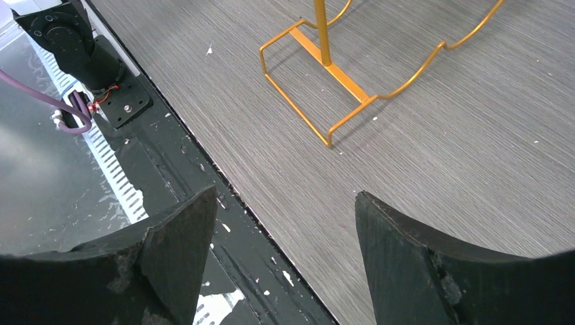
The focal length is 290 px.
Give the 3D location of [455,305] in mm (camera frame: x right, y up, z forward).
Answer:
(35, -30, 61)

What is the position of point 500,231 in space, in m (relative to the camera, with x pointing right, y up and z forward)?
(0.216, -0.070, 0.297)

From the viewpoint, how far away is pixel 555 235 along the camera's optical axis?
0.287 meters

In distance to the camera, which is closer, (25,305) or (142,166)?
(25,305)

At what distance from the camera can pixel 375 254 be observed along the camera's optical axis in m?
0.114

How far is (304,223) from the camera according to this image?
339 mm

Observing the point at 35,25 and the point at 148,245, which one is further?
the point at 35,25

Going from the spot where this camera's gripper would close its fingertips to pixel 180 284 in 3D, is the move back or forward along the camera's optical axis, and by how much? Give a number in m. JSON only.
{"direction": "back", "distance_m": 0.045}

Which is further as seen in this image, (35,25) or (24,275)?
(35,25)

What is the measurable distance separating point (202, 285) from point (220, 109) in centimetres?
23.2

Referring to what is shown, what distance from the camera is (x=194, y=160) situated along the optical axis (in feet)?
1.296

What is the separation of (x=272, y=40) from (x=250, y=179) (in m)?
0.179

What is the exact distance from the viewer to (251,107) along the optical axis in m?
0.407

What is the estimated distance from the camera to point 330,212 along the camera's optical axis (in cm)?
33.7

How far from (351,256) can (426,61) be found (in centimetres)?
24.5

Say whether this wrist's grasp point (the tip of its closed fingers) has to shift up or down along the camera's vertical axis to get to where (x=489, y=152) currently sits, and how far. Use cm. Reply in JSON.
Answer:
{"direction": "up", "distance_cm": 2.9}

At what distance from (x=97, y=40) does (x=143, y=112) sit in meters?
0.202

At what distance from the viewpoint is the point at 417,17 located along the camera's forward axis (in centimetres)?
40.5

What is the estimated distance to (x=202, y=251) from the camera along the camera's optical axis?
0.424 ft

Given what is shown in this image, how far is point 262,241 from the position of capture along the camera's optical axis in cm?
34.1

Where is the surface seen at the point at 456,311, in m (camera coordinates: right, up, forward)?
(0.036, -0.032, 0.063)

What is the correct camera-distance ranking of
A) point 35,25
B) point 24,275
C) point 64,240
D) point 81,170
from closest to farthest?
point 24,275 < point 35,25 < point 64,240 < point 81,170

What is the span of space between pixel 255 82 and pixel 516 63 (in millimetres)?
333

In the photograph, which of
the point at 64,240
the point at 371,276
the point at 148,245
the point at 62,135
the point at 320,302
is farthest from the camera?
the point at 62,135

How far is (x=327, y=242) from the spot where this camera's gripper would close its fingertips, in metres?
0.196

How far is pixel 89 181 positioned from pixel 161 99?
0.514ft

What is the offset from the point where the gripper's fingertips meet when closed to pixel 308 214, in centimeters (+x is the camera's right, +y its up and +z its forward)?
(2.6, -4.3, 19.2)
